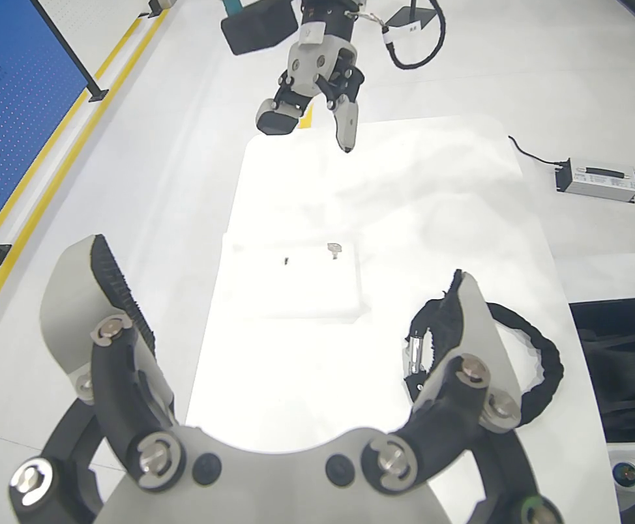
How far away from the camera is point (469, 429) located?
0.074 meters

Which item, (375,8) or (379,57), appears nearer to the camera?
(379,57)

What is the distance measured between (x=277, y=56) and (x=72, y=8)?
1.615 meters

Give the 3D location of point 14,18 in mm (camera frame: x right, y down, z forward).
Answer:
(-1858, -1513, 1517)

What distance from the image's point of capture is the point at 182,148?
1792 mm

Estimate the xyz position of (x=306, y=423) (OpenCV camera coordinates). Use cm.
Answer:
(-1.6, 23.9, 46.9)

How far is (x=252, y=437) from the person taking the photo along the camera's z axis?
1.517 ft

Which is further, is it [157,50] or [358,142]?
[157,50]

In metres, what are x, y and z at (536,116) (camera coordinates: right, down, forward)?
(1.081, -0.716, 1.596)

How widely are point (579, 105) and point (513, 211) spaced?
5.035 feet

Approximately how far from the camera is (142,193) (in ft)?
5.402

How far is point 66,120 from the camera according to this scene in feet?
6.924

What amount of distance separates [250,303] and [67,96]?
2.579 m

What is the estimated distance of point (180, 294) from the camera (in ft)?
4.257

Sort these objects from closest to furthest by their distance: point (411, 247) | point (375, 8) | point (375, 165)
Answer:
point (411, 247) < point (375, 165) < point (375, 8)

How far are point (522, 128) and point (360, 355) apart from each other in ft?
5.306

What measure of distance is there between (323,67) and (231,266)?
0.379 m

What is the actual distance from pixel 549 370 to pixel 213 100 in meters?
2.243

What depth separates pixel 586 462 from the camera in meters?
0.418

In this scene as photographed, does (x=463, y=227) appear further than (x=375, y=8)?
No

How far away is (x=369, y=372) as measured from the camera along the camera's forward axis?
497mm

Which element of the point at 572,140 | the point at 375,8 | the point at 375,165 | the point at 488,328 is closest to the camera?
the point at 488,328

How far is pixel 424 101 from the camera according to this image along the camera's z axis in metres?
1.758
